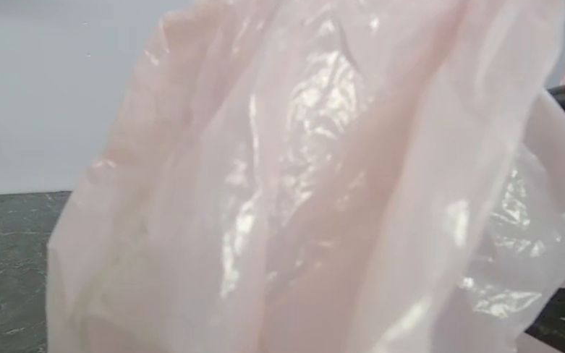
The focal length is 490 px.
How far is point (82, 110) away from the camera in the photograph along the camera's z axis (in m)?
0.54

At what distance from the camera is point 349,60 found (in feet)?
0.22

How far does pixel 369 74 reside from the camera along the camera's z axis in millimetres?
68

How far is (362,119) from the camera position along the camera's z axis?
0.217 ft

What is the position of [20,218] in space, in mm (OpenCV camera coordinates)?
(-257, 39, 451)

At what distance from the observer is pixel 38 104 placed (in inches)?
19.98

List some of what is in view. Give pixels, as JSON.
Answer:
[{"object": "bag", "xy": [323, 246]}]

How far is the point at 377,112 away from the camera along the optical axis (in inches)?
2.61

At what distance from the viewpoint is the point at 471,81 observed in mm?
64

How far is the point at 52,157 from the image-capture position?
1.746 feet
